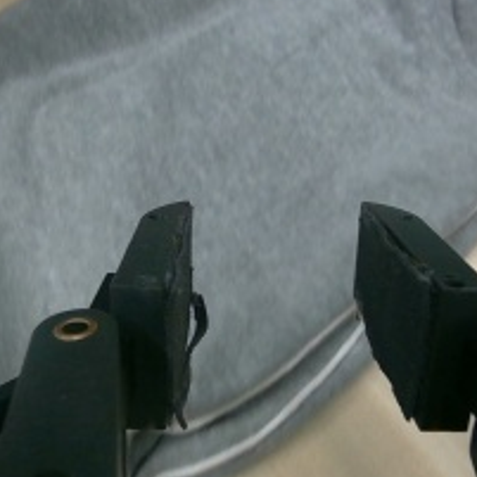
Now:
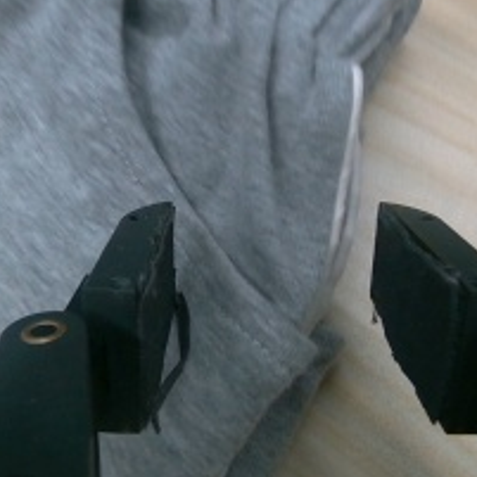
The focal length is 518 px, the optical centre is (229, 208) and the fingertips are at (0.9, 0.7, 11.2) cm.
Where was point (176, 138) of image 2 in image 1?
[472, 29]
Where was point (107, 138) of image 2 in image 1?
[432, 21]
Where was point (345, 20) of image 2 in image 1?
out of view
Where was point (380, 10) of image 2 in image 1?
out of view
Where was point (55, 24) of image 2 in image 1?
out of view
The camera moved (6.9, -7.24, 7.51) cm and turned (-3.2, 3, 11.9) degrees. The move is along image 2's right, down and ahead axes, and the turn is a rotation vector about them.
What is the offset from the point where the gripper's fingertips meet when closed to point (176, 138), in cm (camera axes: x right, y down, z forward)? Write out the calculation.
Match in image 1: (472, 29)
Lens distortion: small
With the camera's turn undone = (472, 29) rotated by (3.2, -3, -11.9) degrees = (400, -44)
Shift in x = 400 - 176 = 224 px
Pixels from centre = 400 - 229 = 171 px
Depth = (focal length * move right - pixels from centre * move ahead) / shift = (518 * 6.9 - 171 * 7.51) / 224 = (3574.2 - 1284.21) / 224 = 2289.99 / 224 = 10.2 cm
Right of the camera = (x - centre x) * depth / focal length = (176 - 229) * 10.2 / 518 = -1.0 cm
Down from the camera = (y - centre y) * depth / focal length = (138 - 208) * 10.2 / 518 = -1.4 cm
From the fingertips = (right, down, depth) - fingertips = (-1.0, -1.4, 10.2) - (0.9, 0.7, 11.2) = (-1.9, -2.1, -1.0) cm
Is that point where the fingertips would close? no
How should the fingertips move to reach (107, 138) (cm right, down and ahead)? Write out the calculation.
Match in image 1: (432, 21)
Lens distortion: small
With the camera's turn undone = (432, 21) rotated by (3.2, -3, -11.9) degrees = (360, -44)
Shift in x = 360 - 107 = 253 px
Pixels from centre = 360 - 229 = 131 px
Depth = (focal length * move right - pixels from centre * move ahead) / shift = (518 * 6.9 - 131 * 7.51) / 253 = (3574.2 - 983.81) / 253 = 2590.39 / 253 = 10.2 cm
Right of the camera = (x - centre x) * depth / focal length = (107 - 229) * 10.2 / 518 = -2.4 cm
Down from the camera = (y - centre y) * depth / focal length = (138 - 208) * 10.2 / 518 = -1.4 cm
From the fingertips = (right, down, depth) - fingertips = (-2.4, -1.4, 10.2) - (0.9, 0.7, 11.2) = (-3.3, -2.1, -1.0) cm
Is that point where the fingertips would close? no
